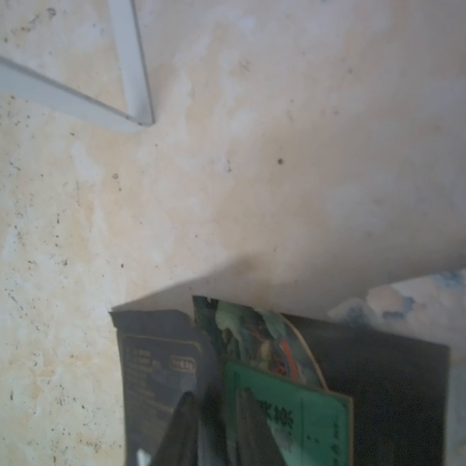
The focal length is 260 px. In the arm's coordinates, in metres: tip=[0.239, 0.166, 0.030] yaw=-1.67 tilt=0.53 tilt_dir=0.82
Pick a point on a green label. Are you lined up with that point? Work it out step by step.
Green label: pixel (310, 416)
Going straight down, the gripper lands at: (220, 397)
Gap right in the image ≈ 0.031 m
Gap up in the image ≈ 0.003 m
Image right, in the arm's axes = (cos(yaw), sin(yaw)) = (cos(-1.67), sin(-1.67)) = (-0.099, -0.995)
Image up, in the arm's axes = (-sin(yaw), cos(yaw)) = (0.995, -0.099)
Move = gap right * image right + gap up * image up = 0.031 * (-0.099, -0.995) + 0.003 * (0.995, -0.099) = (0.000, -0.031) m
Target = tip + move = (0.239, 0.166) + (0.000, -0.031) = (0.239, 0.135) m
Length of the move = sqrt(0.000^2 + (-0.031)^2) = 0.031 m
Lined up (within 0.02 m)? 0.031 >= 0.02, so no
